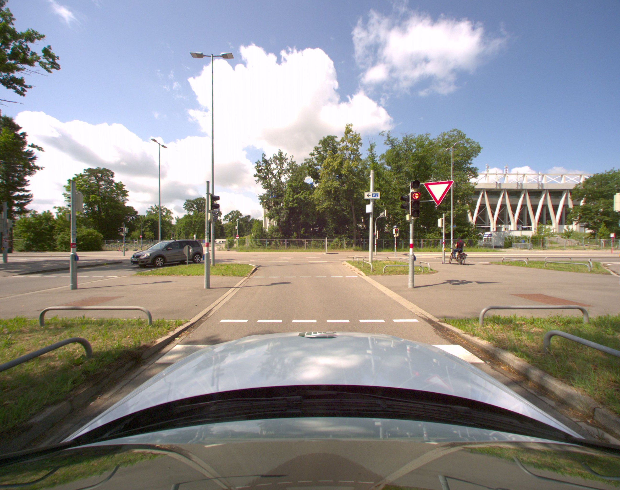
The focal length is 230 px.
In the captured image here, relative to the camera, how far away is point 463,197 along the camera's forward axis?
43.5m

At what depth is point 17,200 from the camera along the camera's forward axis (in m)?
42.8

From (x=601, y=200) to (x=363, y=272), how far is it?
3225 inches

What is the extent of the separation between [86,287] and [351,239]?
128 feet

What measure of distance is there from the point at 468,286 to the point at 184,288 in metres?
9.35

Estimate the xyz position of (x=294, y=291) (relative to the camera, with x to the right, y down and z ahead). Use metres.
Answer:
(-0.63, 1.49, 7.29)

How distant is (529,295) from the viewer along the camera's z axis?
20.8 feet

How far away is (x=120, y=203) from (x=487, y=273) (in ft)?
296

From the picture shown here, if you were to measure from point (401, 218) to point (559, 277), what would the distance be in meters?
35.5

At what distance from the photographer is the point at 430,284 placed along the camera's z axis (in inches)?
315

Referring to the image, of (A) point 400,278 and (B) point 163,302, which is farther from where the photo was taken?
(A) point 400,278

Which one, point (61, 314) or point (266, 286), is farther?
point (266, 286)

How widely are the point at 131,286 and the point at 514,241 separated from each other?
64582mm

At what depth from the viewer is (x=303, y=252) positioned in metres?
37.3

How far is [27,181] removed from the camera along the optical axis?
140 ft

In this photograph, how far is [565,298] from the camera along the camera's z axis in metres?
5.93

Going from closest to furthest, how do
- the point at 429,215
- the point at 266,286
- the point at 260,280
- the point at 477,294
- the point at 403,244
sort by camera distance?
the point at 477,294
the point at 266,286
the point at 260,280
the point at 403,244
the point at 429,215

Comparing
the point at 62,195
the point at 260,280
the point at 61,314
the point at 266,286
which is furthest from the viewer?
the point at 62,195

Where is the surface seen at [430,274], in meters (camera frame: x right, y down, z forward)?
(5.17, 1.35, 10.32)

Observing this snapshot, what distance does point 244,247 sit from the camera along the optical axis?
42817 millimetres

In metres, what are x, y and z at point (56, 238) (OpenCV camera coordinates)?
(-42.99, -0.88, 38.71)

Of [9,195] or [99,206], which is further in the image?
[99,206]

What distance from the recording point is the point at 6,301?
6001 millimetres
